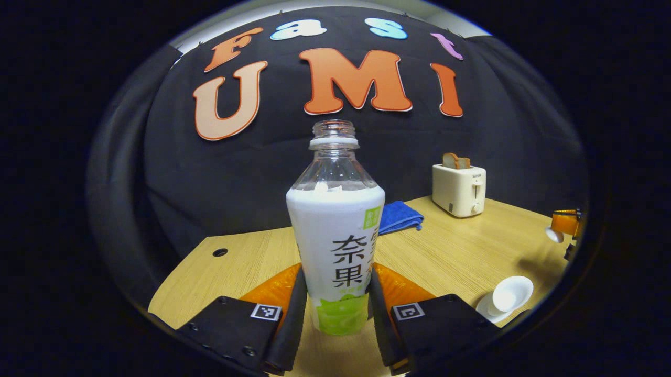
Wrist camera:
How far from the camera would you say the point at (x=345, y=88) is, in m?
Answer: 0.458
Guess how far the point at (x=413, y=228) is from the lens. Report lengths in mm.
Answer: 424
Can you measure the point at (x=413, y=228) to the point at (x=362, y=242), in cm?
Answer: 40.7
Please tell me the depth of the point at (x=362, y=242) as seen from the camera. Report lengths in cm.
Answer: 8.5
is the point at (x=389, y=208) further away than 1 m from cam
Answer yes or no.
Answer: no
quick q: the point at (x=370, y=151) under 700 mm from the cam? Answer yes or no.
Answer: yes
